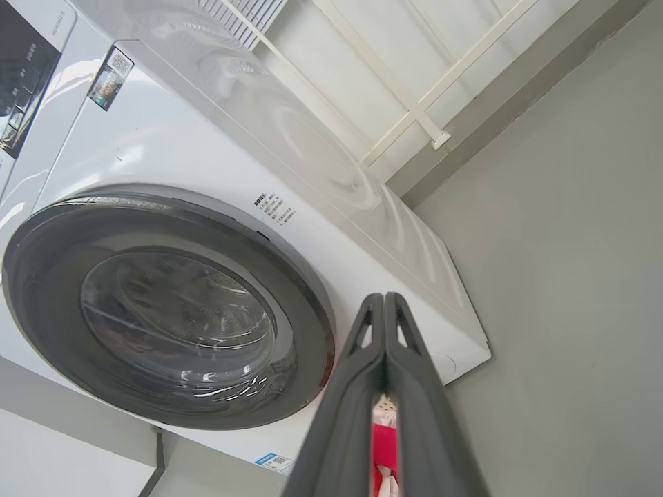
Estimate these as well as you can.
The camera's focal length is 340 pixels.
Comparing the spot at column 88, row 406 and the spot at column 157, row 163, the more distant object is the spot at column 88, row 406.
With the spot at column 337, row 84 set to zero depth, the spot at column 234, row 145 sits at -91.7 cm.
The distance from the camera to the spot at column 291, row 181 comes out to 45.9 cm.
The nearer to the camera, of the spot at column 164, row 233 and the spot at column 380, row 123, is the spot at column 164, row 233.
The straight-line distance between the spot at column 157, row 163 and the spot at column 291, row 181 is 15.7 cm.
